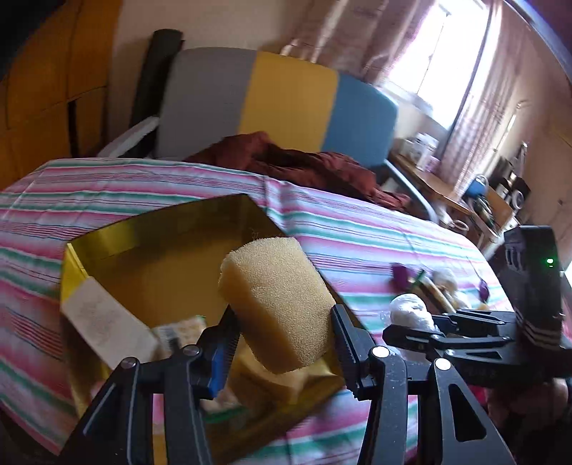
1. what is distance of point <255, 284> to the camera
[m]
I'd estimate 0.098 m.
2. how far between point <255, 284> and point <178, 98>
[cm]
Looks like 99.4 cm.
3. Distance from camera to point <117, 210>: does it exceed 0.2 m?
Yes
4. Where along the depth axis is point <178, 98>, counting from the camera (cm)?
Point <178, 98> sits about 69.0 cm away.
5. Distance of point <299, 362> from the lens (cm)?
Roughly 9.2 cm from the viewpoint.
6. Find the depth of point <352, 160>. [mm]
Point <352, 160> sits about 663 mm away.
